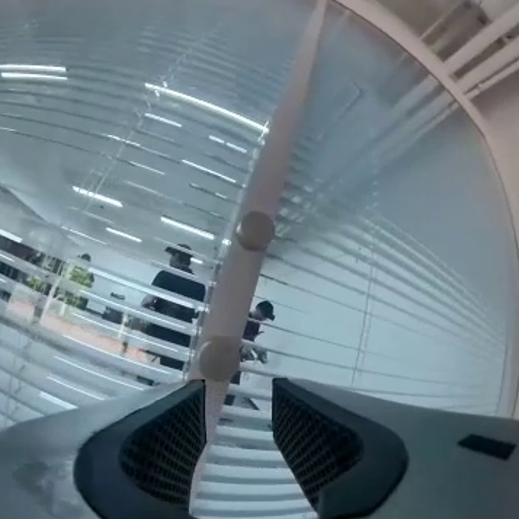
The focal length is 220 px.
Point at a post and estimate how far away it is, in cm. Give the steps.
Position in the image: (250, 233)
Edges: (239, 212), (274, 222)
Size in pixels = sqrt((274 - 239)^2 + (222 - 212)^2) = 36 px
True size: about 3.1 cm
Distance from the camera = focal length * true size / size in pixels = 220 * 3.1 / 36 = 18.9 cm
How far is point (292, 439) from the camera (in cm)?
7.9
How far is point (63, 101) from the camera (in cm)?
17.9
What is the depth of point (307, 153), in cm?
26.0
